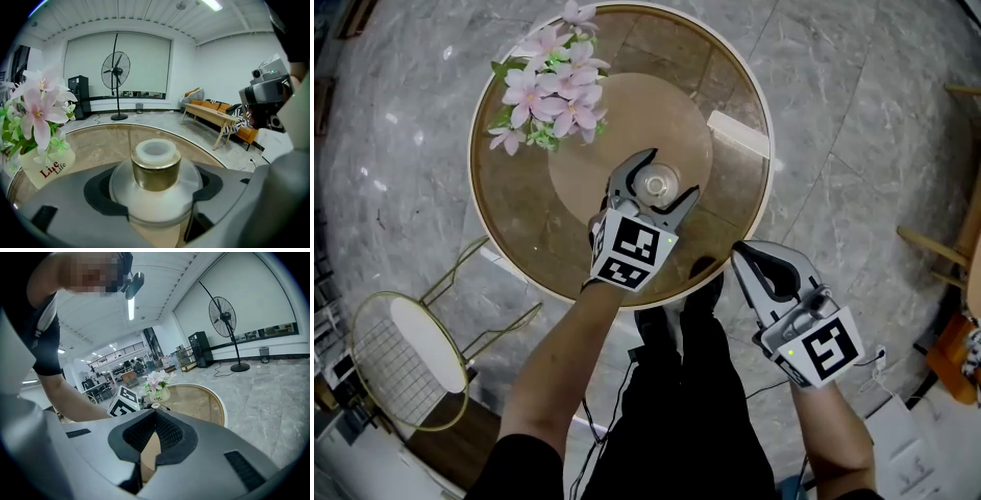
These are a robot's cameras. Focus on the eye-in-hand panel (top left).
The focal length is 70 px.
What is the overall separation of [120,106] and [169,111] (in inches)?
63.77

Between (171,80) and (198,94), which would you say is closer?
(198,94)

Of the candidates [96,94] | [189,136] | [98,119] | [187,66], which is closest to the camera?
[189,136]

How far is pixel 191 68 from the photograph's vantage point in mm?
2135

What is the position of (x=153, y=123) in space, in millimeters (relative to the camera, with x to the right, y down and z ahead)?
(-63, -15, 1511)

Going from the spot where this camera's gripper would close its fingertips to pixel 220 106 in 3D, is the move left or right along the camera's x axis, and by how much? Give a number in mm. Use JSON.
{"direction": "right", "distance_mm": 1697}

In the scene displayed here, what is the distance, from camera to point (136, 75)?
1.92m

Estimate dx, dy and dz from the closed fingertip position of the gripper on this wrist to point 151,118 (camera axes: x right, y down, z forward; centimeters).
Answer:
(-10.6, -19.0, 166.7)

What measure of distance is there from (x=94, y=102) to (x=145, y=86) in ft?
5.30

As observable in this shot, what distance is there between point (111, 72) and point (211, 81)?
108.74 inches

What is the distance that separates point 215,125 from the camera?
157.9 cm

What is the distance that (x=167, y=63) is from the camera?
203.2 cm

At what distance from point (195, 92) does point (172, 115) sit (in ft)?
3.06

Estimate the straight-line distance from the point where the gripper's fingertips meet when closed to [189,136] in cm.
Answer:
118.1

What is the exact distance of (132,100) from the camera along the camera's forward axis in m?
2.13

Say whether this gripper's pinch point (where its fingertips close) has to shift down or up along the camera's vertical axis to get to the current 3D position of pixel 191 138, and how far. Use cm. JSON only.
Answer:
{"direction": "down", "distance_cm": 16.8}

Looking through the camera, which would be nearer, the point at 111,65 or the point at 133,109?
the point at 111,65

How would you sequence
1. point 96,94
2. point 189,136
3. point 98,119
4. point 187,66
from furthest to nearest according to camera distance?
1. point 187,66
2. point 96,94
3. point 98,119
4. point 189,136

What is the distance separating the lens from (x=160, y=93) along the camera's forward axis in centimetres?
261.9

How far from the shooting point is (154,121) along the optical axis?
1643mm

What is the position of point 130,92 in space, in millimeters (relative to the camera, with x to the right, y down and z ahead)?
(-829, -1063, 2264)

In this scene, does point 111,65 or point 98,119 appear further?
point 98,119

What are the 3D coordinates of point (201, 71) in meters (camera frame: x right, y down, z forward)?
(1.613, -1.909, 2.010)

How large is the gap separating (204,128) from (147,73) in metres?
2.21

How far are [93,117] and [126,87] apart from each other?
1.28 metres

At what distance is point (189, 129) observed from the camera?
4.448 feet

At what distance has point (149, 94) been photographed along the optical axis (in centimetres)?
254.8
